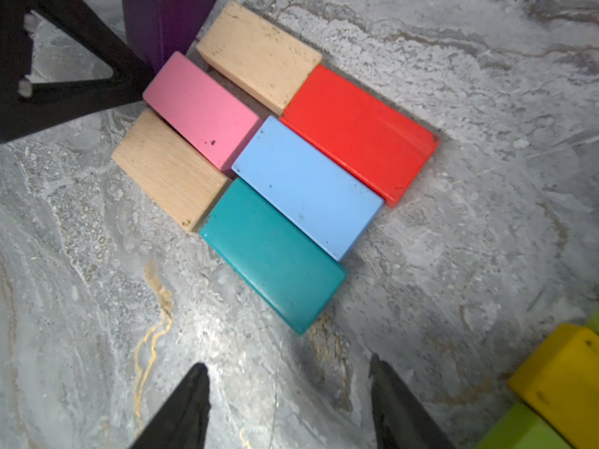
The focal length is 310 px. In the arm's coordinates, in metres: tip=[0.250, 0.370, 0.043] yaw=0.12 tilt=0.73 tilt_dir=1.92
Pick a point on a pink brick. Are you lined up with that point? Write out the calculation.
Pink brick: pixel (209, 116)
Where the gripper would land if lowered straight down: (310, 358)
Gap right in the image: about -0.044 m
Gap up in the image: about 0.098 m
Image right, in the arm's axes = (cos(yaw), sin(yaw)) = (cos(0.12), sin(0.12)) = (0.993, 0.120)
Image up, in the arm's axes = (-sin(yaw), cos(yaw)) = (-0.120, 0.993)
Move = gap right * image right + gap up * image up = -0.044 * (0.993, 0.120) + 0.098 * (-0.120, 0.993) = (-0.055, 0.092) m
New position = tip + move = (0.250, 0.370) + (-0.055, 0.092) = (0.195, 0.462) m
Distance to move = sqrt((-0.055)^2 + 0.092^2) = 0.107 m
Lined up (within 0.02 m)? 0.107 >= 0.02, so no
